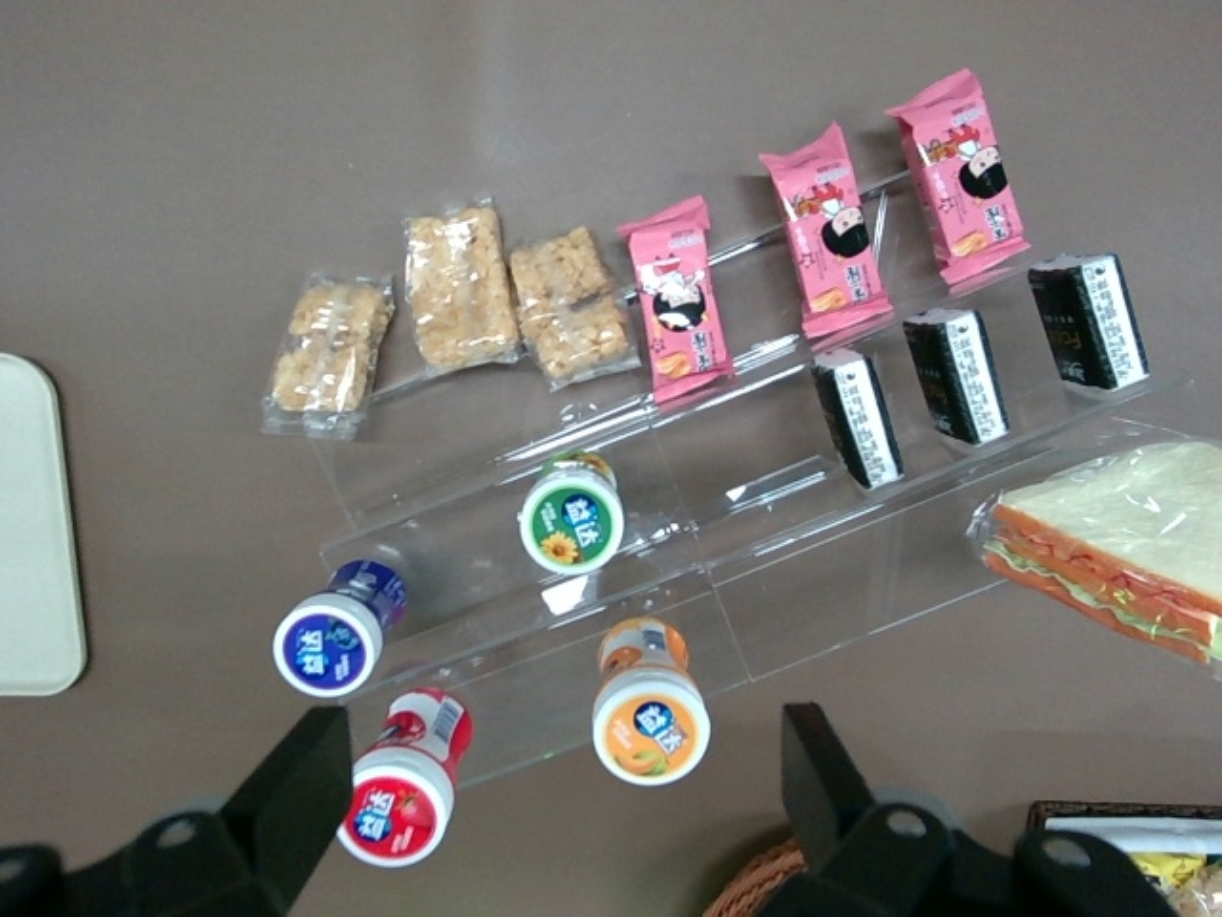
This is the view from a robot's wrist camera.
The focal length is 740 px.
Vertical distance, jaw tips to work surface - 0.404 m
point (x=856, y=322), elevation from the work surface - 0.052 m
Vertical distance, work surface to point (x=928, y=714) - 0.000 m
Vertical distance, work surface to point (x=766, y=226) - 0.000 m
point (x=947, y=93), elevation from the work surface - 0.055 m
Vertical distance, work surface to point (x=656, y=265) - 0.065 m
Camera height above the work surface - 0.548 m
